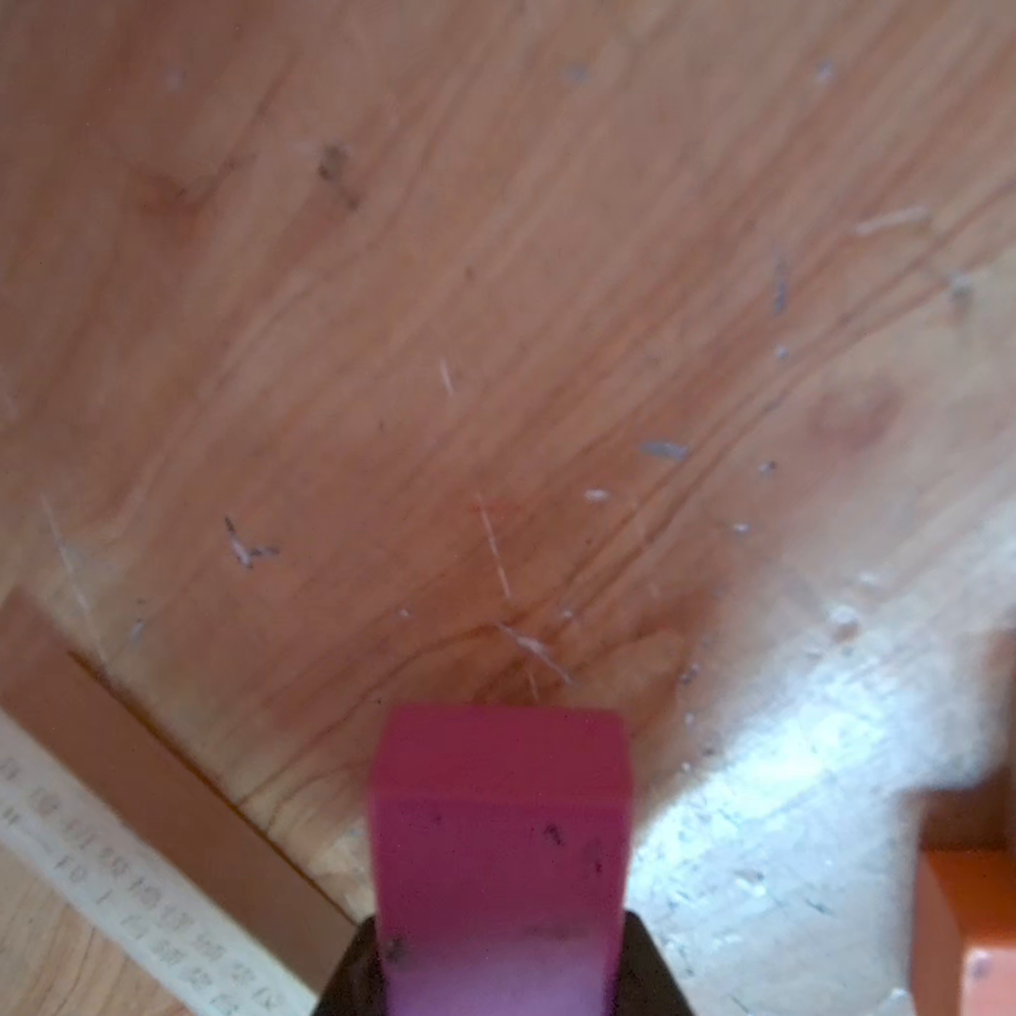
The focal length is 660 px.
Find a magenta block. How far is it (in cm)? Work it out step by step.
Location: (500, 787)
Opposite edges: (377, 919), (621, 932)
Size in the image = √((621 − 377)² + (932 − 919)²) = 244 px
Actual size ≈ 2.8 cm
Distance from the camera = focal length × actual size / size in the image = 660 × 2.8 / 244 = 7.6 cm
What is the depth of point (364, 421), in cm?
8.5
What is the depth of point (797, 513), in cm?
7.9
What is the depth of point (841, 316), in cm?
7.1
